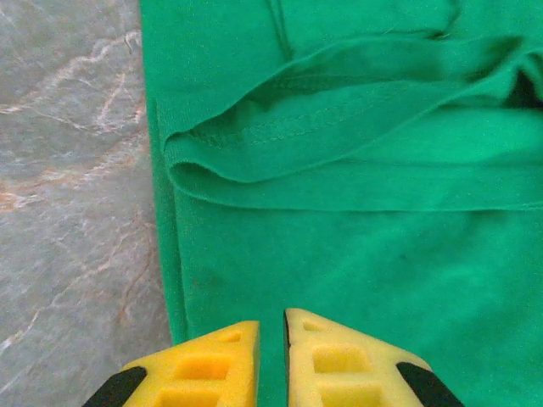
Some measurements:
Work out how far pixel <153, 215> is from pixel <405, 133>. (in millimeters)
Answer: 102 mm
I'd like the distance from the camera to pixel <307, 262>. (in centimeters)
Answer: 12.9 cm
